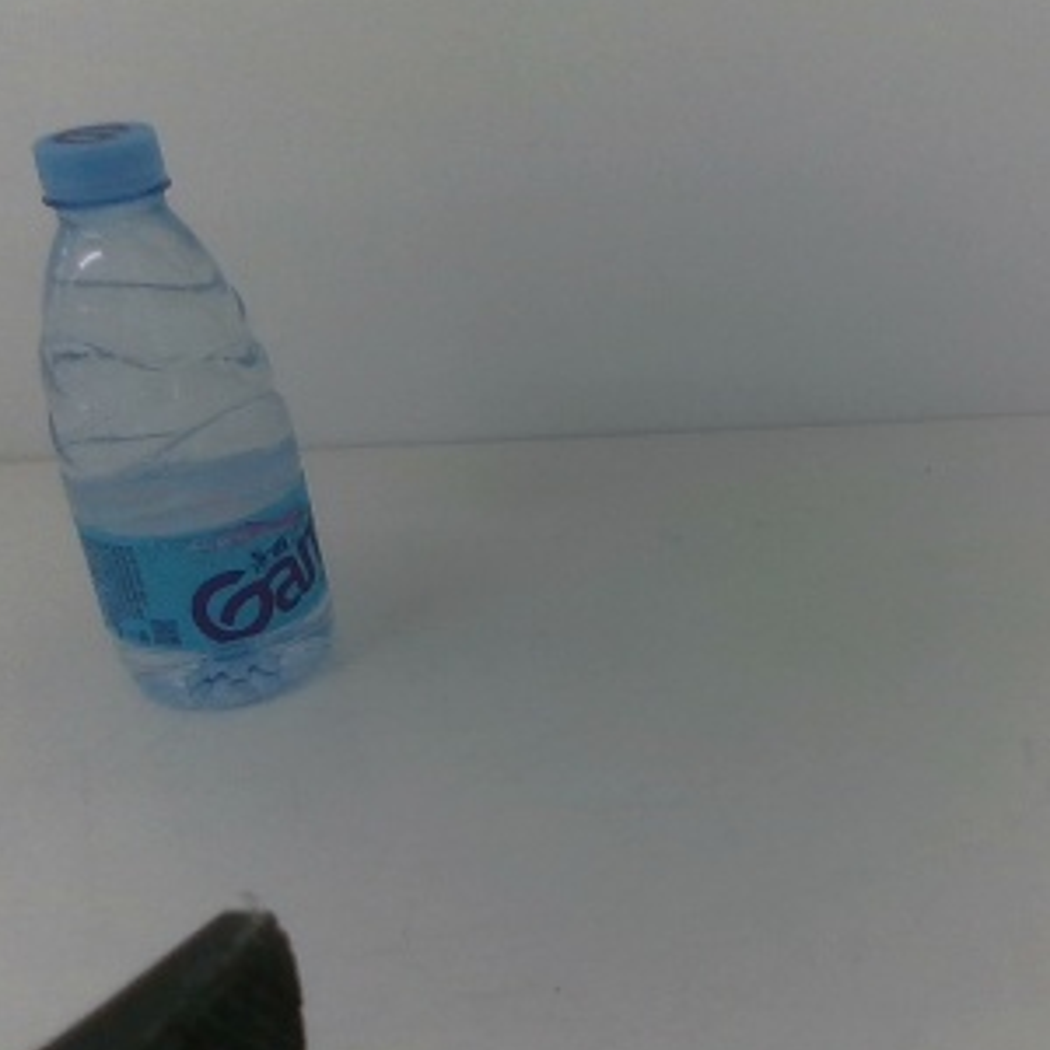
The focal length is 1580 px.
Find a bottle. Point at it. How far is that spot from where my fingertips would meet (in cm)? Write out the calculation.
Where the fingertips would meet: at (788, 1030), depth ≈ 11.9 cm
Bottle: at (166, 414), depth ≈ 43.9 cm
Forward = object depth − fingertip depth = 43.9 − 11.9 = 32.0 cm
Right of the fingertips ≈ -15.4 cm
Down from the fingertips ≈ -8.5 cm
Total distance = √(forward² + right² + down²) = √(32.0² + (-15.4)² + (-8.5)²) = 36.5 cm
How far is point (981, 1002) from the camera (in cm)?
35.9
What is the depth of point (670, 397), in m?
0.647
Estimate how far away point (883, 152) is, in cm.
59.0
